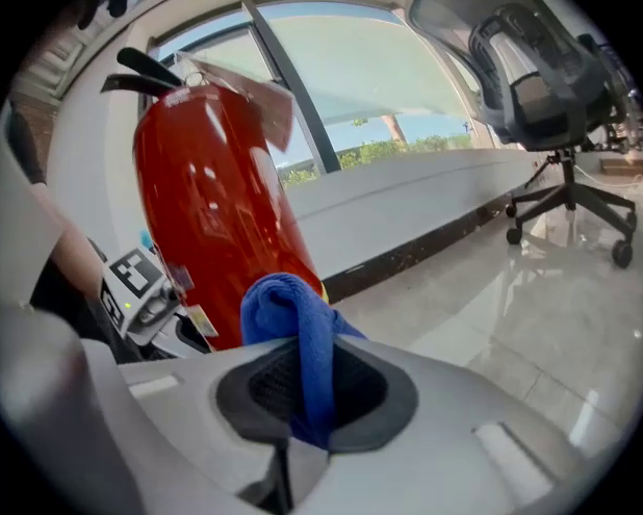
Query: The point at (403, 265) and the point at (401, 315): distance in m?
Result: About 0.232 m, straight-line.
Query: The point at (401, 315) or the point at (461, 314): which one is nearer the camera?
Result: The nearer one is the point at (461, 314).
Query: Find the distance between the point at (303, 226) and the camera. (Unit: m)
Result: Depth: 0.456 m.
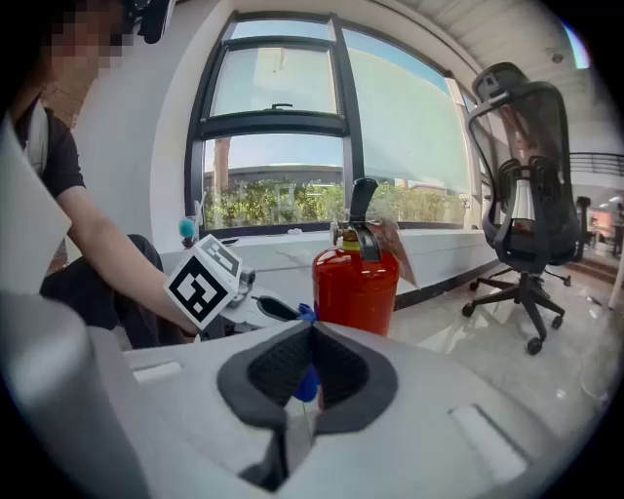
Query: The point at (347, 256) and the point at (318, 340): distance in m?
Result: About 0.111 m, straight-line.
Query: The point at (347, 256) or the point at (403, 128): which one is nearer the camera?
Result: The nearer one is the point at (347, 256).
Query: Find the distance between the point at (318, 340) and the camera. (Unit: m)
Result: Depth: 0.093 m.
